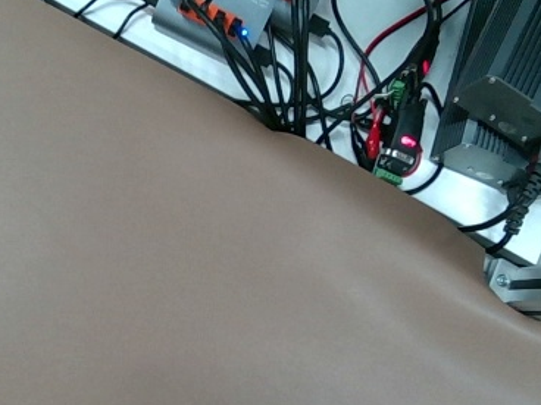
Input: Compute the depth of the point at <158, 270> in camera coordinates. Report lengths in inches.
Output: Approx. 18.8 in.
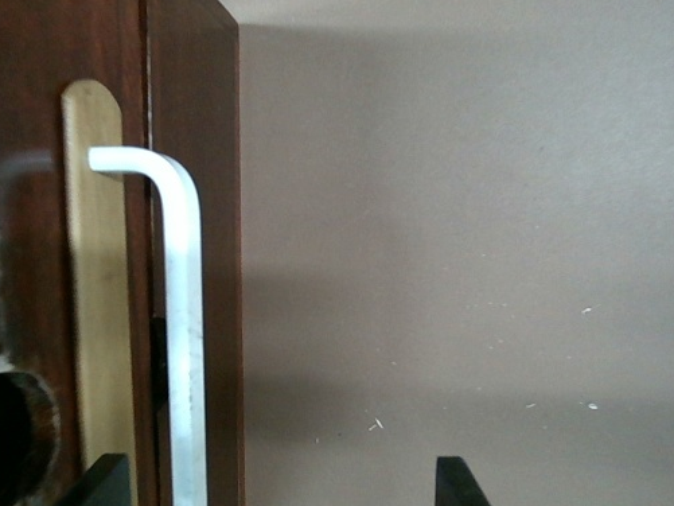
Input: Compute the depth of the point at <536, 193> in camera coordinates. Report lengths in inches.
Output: Approx. 11.3 in.
